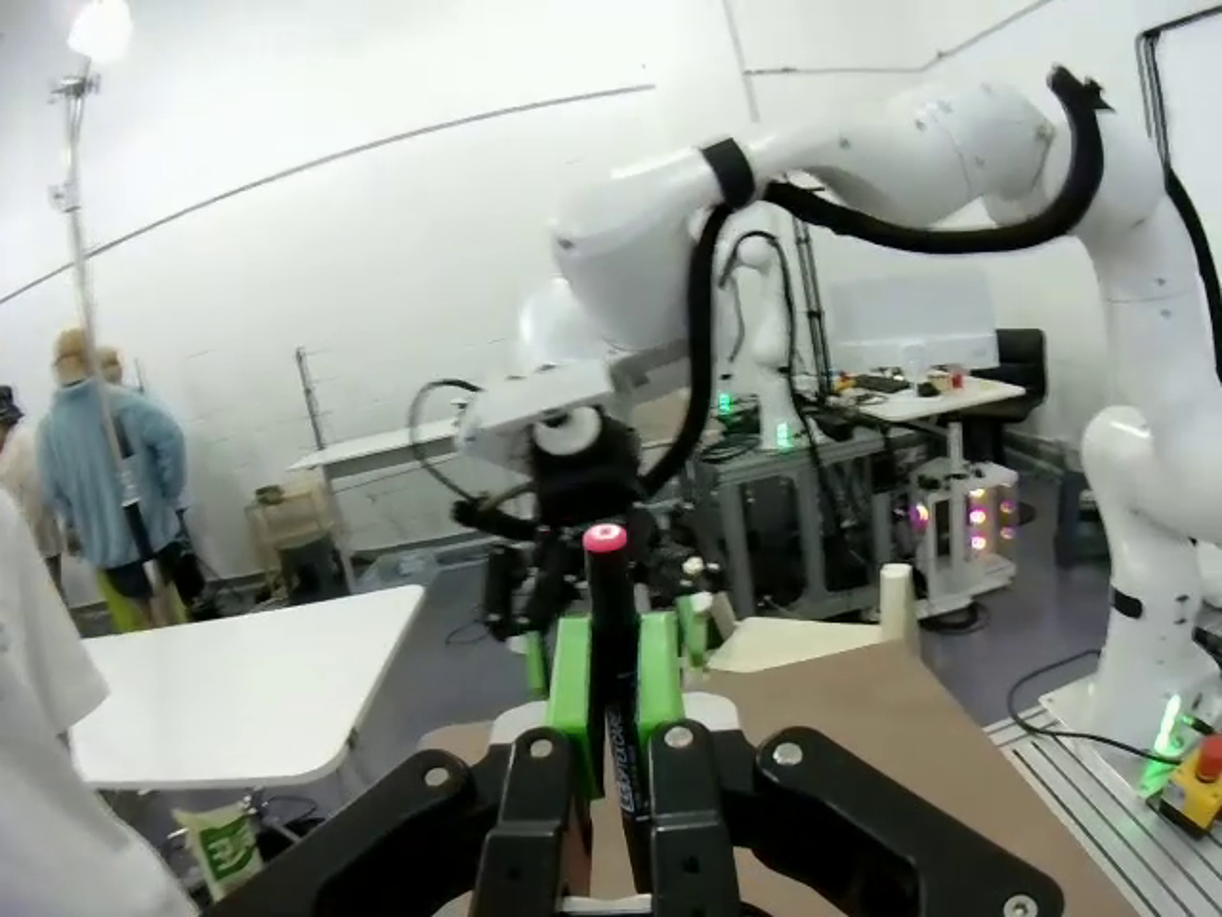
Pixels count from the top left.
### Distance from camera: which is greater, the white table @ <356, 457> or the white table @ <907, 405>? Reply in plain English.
Of the white table @ <356, 457> and the white table @ <907, 405>, the camera is farther from the white table @ <356, 457>.

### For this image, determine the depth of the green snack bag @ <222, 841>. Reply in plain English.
Looking through the camera, the green snack bag @ <222, 841> is about 53.2 inches away.

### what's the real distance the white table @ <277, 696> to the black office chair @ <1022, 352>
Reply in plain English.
The white table @ <277, 696> and the black office chair @ <1022, 352> sit about 124.9 inches from each other.

